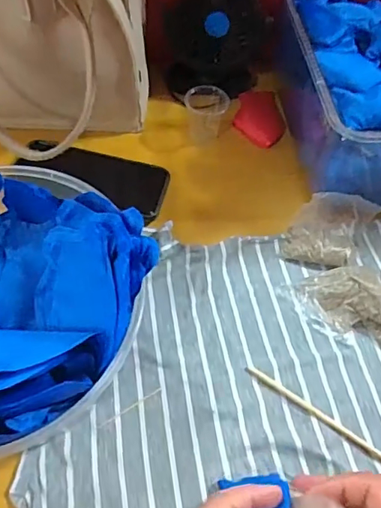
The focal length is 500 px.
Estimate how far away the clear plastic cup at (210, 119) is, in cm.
58.3
